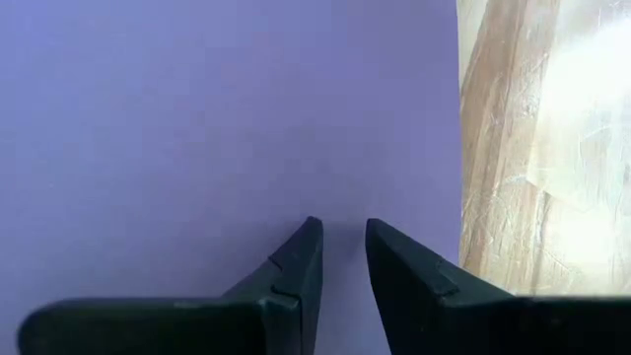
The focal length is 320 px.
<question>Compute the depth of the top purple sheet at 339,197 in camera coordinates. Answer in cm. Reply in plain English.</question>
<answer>The top purple sheet at 339,197 sits about 11.3 cm away.</answer>
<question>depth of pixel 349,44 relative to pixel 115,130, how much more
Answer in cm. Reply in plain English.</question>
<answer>3.0 cm.</answer>
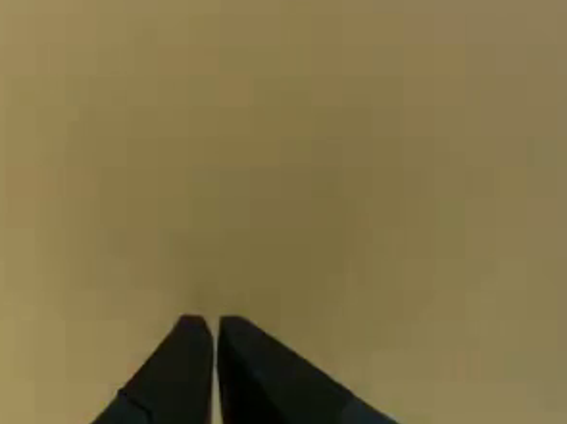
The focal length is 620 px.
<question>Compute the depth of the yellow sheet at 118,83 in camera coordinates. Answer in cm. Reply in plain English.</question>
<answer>The yellow sheet at 118,83 sits about 10.3 cm away.</answer>
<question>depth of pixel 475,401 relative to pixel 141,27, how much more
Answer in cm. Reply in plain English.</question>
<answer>2.4 cm.</answer>
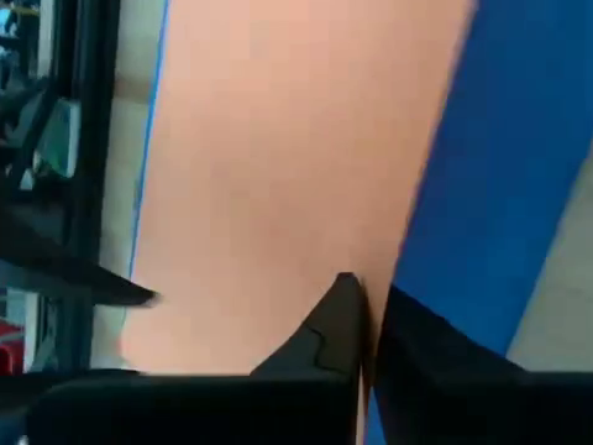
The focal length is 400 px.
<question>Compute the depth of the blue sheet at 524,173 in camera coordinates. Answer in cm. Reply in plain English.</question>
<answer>The blue sheet at 524,173 sits about 10.8 cm away.</answer>
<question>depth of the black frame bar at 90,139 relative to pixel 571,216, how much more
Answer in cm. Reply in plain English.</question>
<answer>21.2 cm.</answer>
